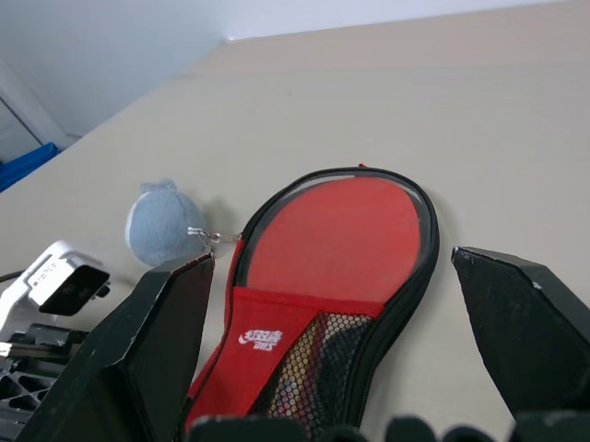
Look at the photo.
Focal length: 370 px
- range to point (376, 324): 0.223 m
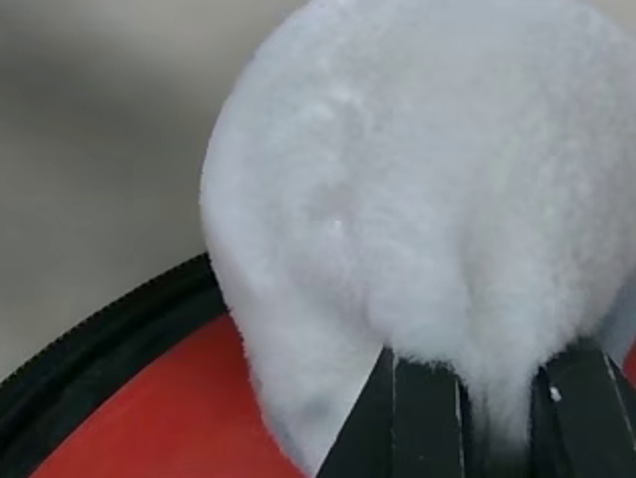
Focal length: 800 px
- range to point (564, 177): 0.078 m
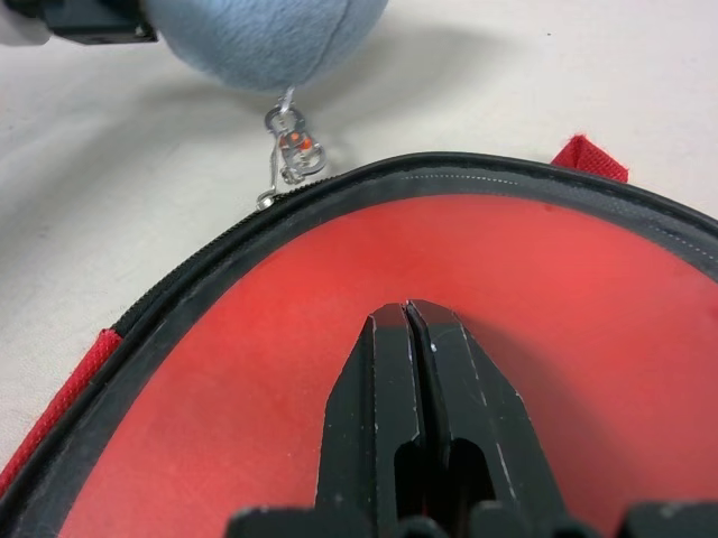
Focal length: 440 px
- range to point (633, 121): 0.160 m
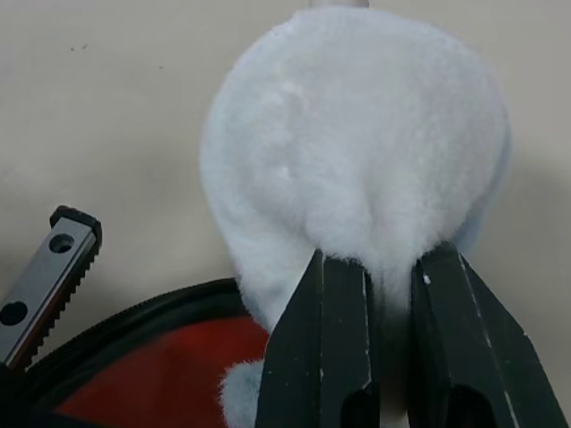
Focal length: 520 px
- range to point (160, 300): 0.169 m
